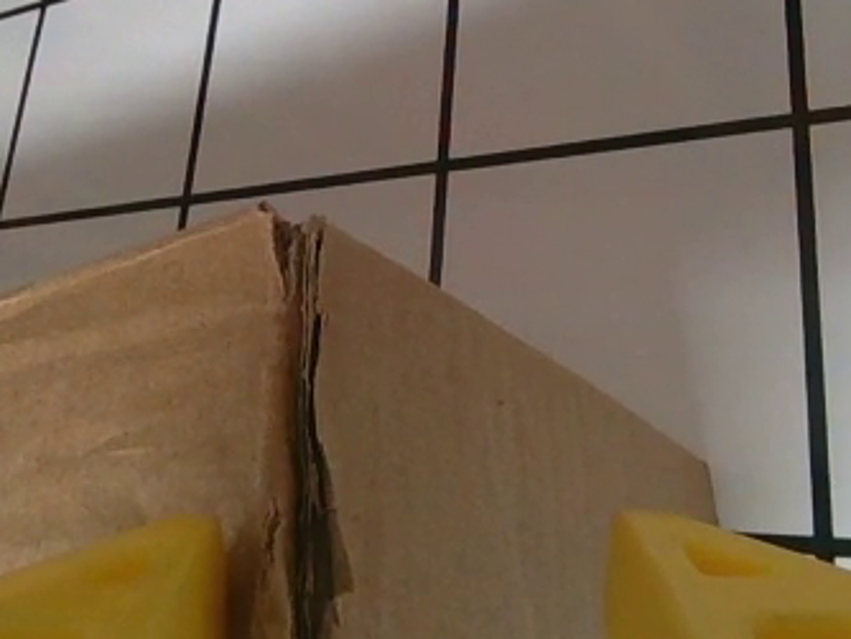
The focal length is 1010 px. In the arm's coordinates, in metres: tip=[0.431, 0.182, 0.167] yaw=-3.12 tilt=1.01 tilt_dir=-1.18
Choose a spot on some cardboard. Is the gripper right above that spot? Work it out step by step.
Cardboard: pixel (411, 479)
Where the gripper would land: (776, 626)
Error right in the image ≈ -0.007 m
Error up in the image ≈ 0.011 m
Image right, in the arm's axes = (cos(yaw), sin(yaw)) = (cos(-3.12), sin(-3.12)) = (-1.000, -0.022)
Image up, in the arm's axes = (-sin(yaw), cos(yaw)) = (0.022, -1.000)
Move = error right * image right + error up * image up = -0.007 * (-1.000, -0.022) + 0.011 * (0.022, -1.000) = (0.007, -0.011) m
Goal = tip + move = (0.431, 0.182) + (0.007, -0.011) = (0.438, 0.171) m
Length of the move = sqrt(0.007^2 + (-0.011)^2) = 0.013 m
Lined up (within 0.02 m)? 0.013 < 0.02, so yes
